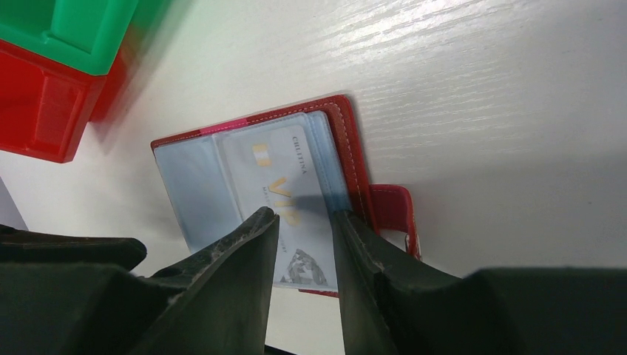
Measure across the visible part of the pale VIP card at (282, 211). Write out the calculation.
Actual size ≈ 8.8 cm
Edge pixels: (259, 132), (305, 288)
Size in pixels = √((305 - 259)² + (288 - 132)²) = 163 px
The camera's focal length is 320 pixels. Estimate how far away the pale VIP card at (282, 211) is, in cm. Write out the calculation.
Distance = focal length × actual size / size in pixels = 320 × 8.8 / 163 = 17.3 cm
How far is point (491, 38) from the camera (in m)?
0.10
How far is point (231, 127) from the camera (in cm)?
17.5
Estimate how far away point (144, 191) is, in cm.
26.1
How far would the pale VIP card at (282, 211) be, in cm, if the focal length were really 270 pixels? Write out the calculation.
Distance = focal length × actual size / size in pixels = 270 × 8.8 / 163 = 14.6 cm
